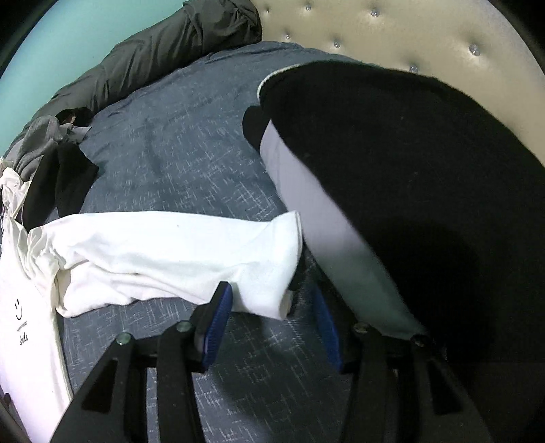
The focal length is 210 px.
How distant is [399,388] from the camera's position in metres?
0.06

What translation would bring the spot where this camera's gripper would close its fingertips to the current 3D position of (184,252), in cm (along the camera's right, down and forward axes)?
(-6.5, -2.4, 1.2)

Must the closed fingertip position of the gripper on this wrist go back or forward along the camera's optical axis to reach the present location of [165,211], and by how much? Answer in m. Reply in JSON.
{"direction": "forward", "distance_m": 0.046}

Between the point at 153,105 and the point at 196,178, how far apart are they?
326mm

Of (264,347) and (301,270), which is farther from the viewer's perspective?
(301,270)

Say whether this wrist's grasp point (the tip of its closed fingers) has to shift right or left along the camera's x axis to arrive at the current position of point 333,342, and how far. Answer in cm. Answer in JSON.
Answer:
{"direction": "right", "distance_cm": 2.4}

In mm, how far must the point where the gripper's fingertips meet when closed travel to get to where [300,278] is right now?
19

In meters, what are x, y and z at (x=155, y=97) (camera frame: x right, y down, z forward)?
(-0.285, -0.332, 0.366)

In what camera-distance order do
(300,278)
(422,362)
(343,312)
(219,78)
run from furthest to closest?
(219,78) > (300,278) > (343,312) > (422,362)

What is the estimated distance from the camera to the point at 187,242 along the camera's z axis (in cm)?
14.5

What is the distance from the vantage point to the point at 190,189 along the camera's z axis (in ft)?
0.60

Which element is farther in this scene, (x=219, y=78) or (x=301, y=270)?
(x=219, y=78)

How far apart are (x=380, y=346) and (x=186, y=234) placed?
141mm

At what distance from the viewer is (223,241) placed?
5.64 inches

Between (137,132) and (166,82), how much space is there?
0.921ft

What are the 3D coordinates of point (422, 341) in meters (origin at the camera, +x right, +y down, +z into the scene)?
(0.063, 0.045, 0.064)

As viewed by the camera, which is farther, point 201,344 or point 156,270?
point 156,270

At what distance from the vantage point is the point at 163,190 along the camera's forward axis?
19.0 cm

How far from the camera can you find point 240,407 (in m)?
0.09

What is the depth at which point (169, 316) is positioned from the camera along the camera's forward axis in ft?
0.42

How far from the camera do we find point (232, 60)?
15.49 inches

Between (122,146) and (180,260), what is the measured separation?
0.28 meters

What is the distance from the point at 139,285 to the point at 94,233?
0.10 m

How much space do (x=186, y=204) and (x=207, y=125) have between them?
5.32 inches

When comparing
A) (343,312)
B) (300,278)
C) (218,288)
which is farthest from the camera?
(300,278)

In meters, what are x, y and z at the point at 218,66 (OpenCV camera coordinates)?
(-0.137, -0.424, 0.389)

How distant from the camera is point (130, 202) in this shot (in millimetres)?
191
